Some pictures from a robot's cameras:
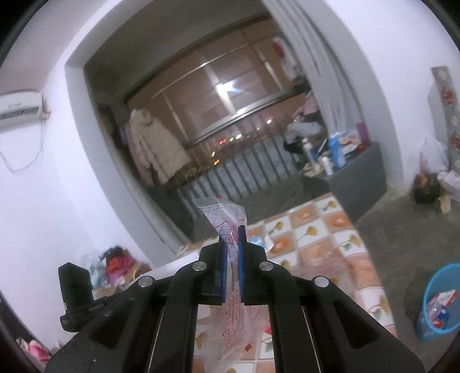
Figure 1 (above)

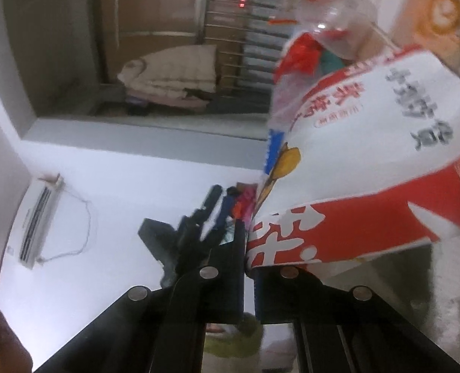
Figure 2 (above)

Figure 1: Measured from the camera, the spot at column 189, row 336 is 0.04 m away.
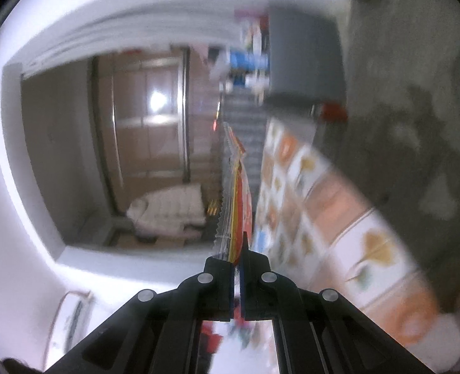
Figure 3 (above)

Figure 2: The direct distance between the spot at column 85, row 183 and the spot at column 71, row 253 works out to 0.63 m.
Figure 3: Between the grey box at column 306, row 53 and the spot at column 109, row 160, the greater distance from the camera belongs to the spot at column 109, row 160.
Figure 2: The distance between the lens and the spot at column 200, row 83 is 1.91 m.
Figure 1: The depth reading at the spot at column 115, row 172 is 1.29 m.
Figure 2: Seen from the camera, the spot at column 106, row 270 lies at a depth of 1.63 m.
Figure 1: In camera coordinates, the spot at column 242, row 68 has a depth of 2.07 m.
